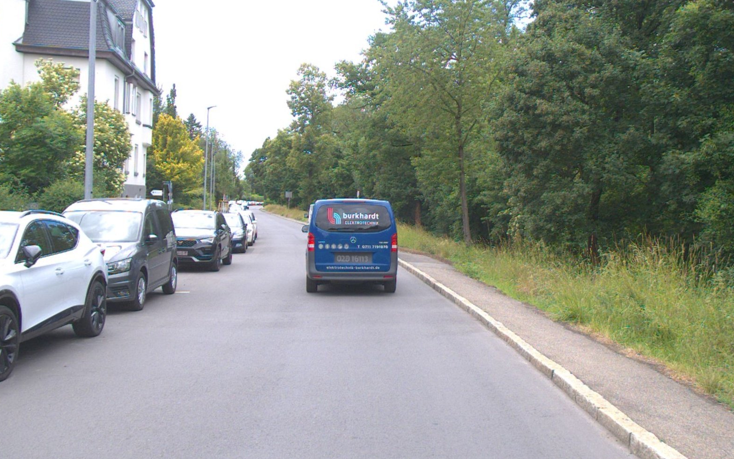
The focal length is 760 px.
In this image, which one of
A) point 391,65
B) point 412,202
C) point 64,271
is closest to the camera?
point 64,271

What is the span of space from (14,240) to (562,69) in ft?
53.0

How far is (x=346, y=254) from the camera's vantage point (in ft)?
47.5

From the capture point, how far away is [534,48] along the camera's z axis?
20929 millimetres

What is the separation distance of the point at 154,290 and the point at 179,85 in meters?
63.1

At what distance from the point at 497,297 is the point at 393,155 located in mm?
54112

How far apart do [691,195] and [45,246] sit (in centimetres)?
1637

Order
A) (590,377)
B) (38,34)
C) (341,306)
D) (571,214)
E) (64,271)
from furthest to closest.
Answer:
(38,34) > (571,214) > (341,306) > (64,271) > (590,377)

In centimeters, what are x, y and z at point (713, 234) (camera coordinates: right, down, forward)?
(791, 10, 1697)

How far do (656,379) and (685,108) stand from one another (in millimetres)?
13405

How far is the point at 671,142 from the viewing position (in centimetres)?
1895

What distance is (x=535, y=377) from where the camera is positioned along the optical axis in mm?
6627

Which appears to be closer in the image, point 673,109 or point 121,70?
point 673,109

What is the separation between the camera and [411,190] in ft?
218

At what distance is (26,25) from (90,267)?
3528cm

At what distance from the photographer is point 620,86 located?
2018 cm

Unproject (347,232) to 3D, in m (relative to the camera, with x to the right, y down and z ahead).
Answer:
(-0.37, 0.05, 14.45)

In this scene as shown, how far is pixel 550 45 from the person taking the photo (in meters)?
20.6

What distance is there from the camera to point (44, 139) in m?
29.3

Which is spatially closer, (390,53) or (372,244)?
(372,244)

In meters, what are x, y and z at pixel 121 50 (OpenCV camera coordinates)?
(-13.75, -9.56, 42.85)

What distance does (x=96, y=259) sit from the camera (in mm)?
10008

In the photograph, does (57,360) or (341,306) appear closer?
(57,360)
